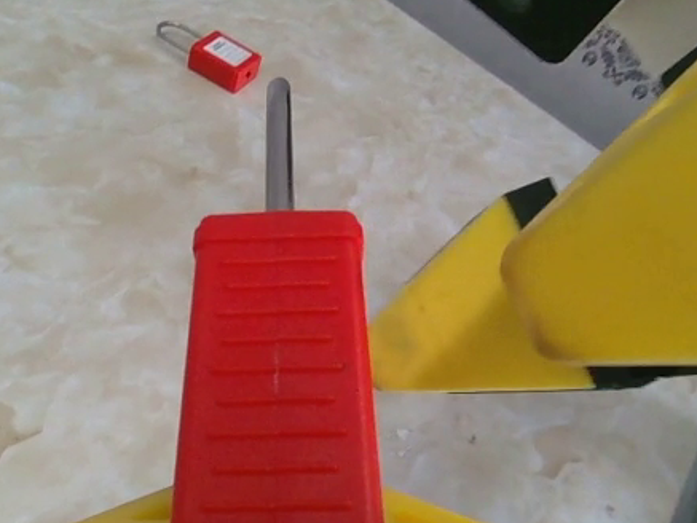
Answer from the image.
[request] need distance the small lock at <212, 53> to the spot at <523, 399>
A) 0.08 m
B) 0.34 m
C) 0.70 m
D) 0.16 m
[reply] B
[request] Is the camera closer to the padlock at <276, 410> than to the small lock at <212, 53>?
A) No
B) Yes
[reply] B
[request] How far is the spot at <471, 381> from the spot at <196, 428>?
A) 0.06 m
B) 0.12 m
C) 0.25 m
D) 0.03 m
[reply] B
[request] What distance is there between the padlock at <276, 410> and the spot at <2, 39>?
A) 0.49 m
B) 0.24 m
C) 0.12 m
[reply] A
